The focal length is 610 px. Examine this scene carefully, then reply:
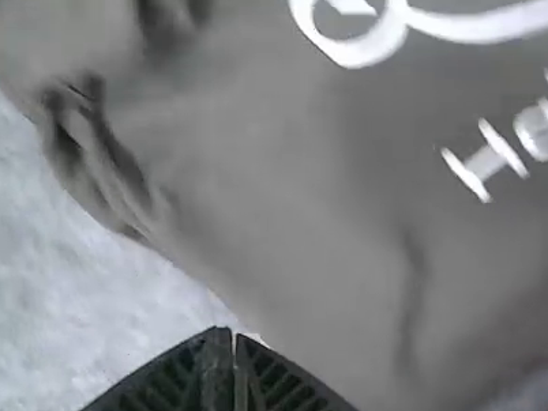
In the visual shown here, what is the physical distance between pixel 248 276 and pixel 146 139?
60mm

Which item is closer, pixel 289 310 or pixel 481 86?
pixel 481 86

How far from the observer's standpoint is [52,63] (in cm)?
19.2

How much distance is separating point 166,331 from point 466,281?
0.112 m

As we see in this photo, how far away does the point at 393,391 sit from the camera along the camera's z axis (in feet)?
0.778

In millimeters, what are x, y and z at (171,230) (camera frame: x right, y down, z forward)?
(-36, 9, 212)

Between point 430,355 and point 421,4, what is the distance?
12.6 cm

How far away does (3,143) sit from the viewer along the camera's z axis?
202 millimetres

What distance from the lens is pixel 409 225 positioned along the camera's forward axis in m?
0.211

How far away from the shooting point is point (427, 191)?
0.676 feet

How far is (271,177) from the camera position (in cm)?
20.5

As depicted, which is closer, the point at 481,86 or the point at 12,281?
the point at 481,86

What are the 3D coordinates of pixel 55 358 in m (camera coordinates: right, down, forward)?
(-0.084, 0.059, 0.234)

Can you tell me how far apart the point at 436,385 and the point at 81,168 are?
155 mm

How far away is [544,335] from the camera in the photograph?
22.7cm

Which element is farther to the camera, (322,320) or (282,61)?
(322,320)

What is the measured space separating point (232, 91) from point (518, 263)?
11.6 cm

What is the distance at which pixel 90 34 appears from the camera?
0.620 feet

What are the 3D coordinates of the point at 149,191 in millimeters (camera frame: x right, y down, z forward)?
(-42, -5, 207)

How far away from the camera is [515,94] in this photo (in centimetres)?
19.4

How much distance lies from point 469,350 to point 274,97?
0.121 metres
